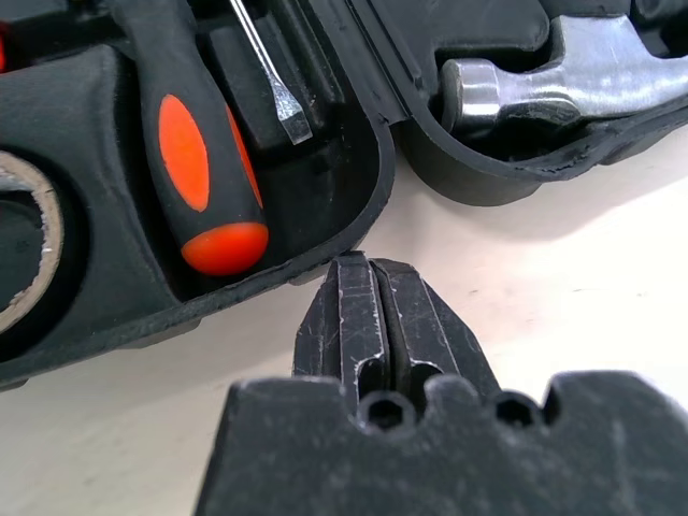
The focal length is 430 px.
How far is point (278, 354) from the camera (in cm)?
12.4
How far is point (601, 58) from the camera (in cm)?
12.6
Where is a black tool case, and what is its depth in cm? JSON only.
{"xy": [359, 61], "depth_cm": 11.7}
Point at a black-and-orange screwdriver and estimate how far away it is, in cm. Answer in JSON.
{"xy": [199, 163], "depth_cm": 10.5}
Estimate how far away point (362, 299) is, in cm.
7.7
